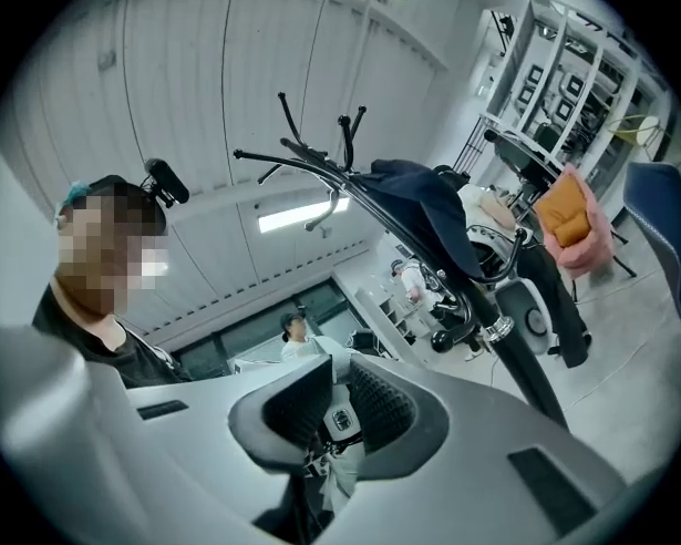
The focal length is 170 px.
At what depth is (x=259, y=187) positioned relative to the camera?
4.759ft

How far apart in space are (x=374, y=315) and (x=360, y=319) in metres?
0.49

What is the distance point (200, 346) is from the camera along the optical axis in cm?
231.4

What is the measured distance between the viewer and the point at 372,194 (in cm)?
27.8

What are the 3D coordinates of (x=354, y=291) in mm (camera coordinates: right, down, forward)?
(282, 381, 3252)

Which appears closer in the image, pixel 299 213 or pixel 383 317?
pixel 299 213

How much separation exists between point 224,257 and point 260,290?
102.2cm

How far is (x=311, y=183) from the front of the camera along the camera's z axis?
5.703 ft

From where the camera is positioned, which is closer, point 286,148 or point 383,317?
point 286,148

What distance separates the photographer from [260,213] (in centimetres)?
180.4

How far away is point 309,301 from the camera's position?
10.996 feet

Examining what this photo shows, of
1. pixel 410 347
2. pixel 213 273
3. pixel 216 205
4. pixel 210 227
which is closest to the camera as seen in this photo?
pixel 216 205

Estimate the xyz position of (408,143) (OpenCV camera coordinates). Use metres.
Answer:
(1.090, -2.093, 2.206)

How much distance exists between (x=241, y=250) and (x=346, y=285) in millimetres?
1985

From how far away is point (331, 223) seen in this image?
2.75 meters

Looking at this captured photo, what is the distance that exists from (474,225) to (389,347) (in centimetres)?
259.8

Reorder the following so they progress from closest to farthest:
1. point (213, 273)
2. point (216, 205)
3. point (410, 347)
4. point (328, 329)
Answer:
point (216, 205), point (213, 273), point (410, 347), point (328, 329)

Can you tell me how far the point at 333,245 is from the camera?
3.33 m

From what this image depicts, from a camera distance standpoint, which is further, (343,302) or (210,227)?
(343,302)

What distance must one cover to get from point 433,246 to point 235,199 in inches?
68.35

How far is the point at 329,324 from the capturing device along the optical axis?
316.7 centimetres

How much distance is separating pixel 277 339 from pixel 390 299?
2.15m

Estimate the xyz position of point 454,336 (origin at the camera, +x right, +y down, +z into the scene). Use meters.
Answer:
(0.110, 0.061, 0.137)
